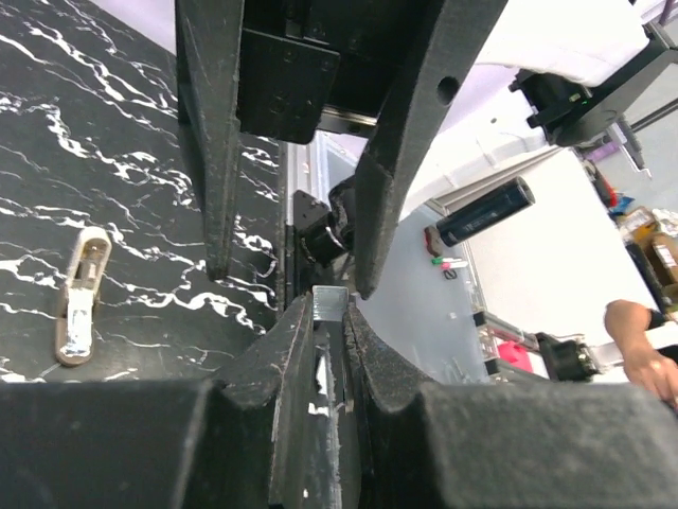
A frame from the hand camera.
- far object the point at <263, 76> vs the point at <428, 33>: the point at <263, 76>
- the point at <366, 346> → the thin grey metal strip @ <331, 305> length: 5 cm
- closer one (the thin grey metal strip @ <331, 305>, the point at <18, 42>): the thin grey metal strip @ <331, 305>
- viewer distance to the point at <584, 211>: 218 cm
